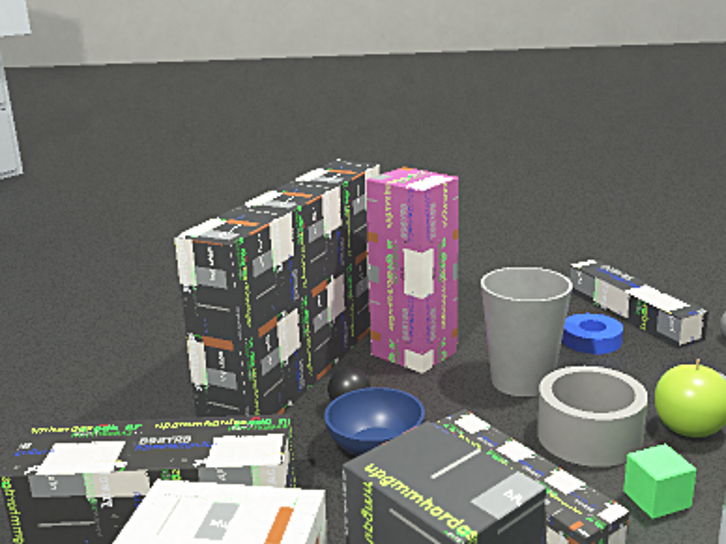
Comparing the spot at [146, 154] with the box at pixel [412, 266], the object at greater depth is the spot at [146, 154].
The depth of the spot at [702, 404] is 70.3 cm.
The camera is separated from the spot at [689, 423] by 71.0 cm.
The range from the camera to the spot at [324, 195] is 82.6 cm.
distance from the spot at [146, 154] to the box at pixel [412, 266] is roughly 121.6 cm
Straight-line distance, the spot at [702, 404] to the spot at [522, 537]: 34.4 cm.
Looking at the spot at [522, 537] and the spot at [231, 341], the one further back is the spot at [231, 341].
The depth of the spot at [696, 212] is 137.4 cm.
